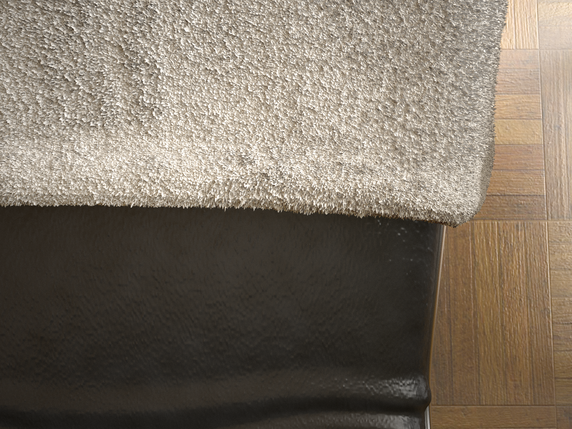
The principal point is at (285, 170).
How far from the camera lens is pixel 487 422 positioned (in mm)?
700

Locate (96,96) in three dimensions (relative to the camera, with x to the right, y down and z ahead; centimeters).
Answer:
(-11, -4, 30)

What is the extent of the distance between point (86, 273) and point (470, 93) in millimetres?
290

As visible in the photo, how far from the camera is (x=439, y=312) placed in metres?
0.71

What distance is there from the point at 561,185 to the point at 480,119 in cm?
50

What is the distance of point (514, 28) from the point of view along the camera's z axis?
2.46 ft

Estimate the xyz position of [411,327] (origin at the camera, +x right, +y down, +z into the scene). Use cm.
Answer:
(10, 12, 37)

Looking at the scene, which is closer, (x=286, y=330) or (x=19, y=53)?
(x=19, y=53)

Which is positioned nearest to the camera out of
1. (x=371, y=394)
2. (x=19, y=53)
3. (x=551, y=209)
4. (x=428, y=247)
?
(x=19, y=53)

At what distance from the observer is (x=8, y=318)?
1.20 feet

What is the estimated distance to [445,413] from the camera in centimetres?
70

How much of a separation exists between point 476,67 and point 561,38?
55 cm

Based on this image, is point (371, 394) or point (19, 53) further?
point (371, 394)

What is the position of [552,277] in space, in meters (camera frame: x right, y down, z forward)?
(0.39, 0.16, 0.72)

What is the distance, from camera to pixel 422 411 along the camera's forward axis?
1.32 feet

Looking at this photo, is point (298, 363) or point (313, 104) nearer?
point (313, 104)

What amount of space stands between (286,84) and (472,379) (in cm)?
60

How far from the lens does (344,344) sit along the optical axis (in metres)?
0.37

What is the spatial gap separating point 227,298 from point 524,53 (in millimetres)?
621

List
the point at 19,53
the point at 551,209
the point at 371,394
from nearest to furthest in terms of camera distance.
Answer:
the point at 19,53 → the point at 371,394 → the point at 551,209

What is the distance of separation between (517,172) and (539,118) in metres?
0.09

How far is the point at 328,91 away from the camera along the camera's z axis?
0.98 ft

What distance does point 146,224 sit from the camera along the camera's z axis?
0.35 m
